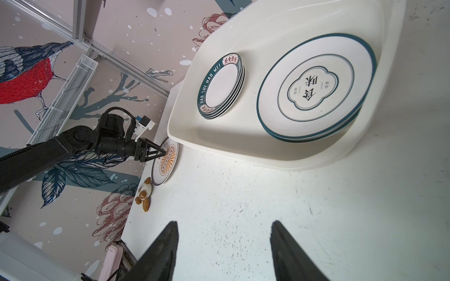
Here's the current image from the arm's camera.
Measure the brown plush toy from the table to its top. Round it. 4 cm
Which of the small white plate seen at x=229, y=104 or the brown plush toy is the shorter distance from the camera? the small white plate
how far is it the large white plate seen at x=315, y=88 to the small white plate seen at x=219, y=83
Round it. 27 cm
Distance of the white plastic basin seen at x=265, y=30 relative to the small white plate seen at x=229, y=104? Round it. 19 cm
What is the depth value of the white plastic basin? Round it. 39 cm
